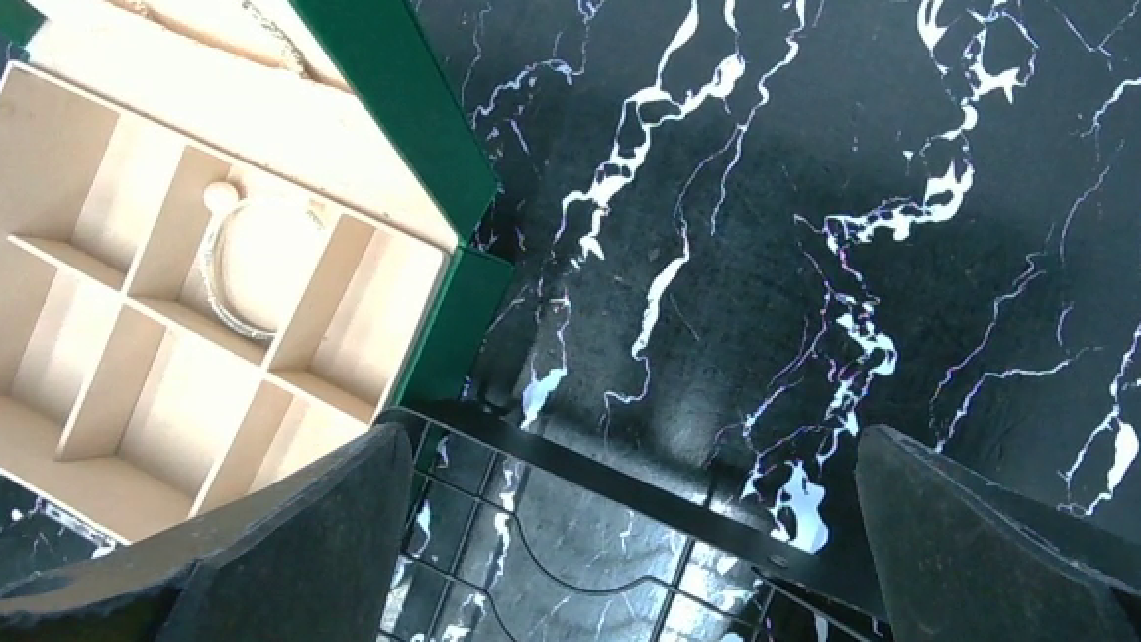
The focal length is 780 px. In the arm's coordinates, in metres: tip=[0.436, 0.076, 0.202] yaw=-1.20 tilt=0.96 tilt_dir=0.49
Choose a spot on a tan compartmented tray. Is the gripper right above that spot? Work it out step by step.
Tan compartmented tray: pixel (145, 417)
Spot straight below the gripper: (709, 420)
Gap right in the picture ≈ -0.277 m
Gap up in the picture ≈ 0.002 m
Picture right, in the arm's axes = (cos(yaw), sin(yaw)) = (cos(-1.20), sin(-1.20)) = (0.362, -0.932)
Picture up, in the arm's axes = (-sin(yaw), cos(yaw)) = (0.932, 0.362)
Move = gap right × picture right + gap up × picture up = -0.277 × (0.362, -0.932) + 0.002 × (0.932, 0.362) = (-0.098, 0.259) m
Goal = tip + move = (0.436, 0.076) + (-0.098, 0.259) = (0.338, 0.335) m
Distance to move = √((-0.098)² + 0.259²) = 0.277 m
Lined up (within 0.02 m)? 0.277 ≥ 0.02, so no
